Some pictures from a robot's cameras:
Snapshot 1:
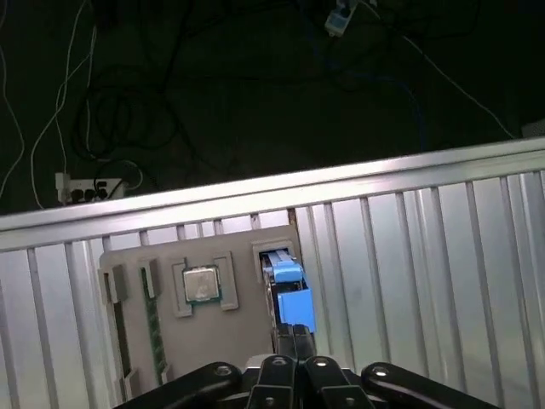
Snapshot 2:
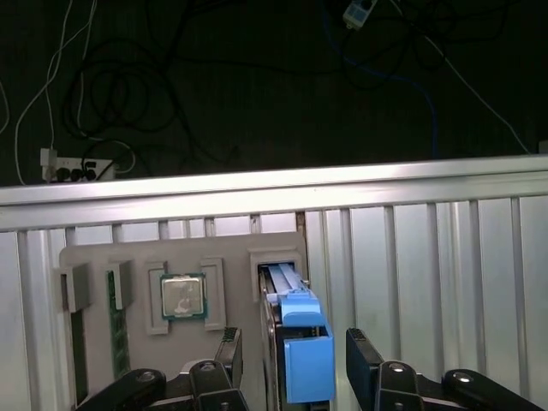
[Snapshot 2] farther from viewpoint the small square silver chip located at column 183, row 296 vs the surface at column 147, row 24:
the surface at column 147, row 24
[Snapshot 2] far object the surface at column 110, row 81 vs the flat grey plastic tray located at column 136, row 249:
the surface at column 110, row 81
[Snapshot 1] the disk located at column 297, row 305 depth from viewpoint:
20.1 cm
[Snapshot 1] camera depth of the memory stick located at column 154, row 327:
33.2 cm
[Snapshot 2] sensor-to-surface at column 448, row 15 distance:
115.0 cm
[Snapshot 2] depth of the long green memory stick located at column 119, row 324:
26.8 cm
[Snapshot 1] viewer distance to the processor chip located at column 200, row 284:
33.7 cm
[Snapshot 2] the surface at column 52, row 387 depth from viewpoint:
28.9 cm
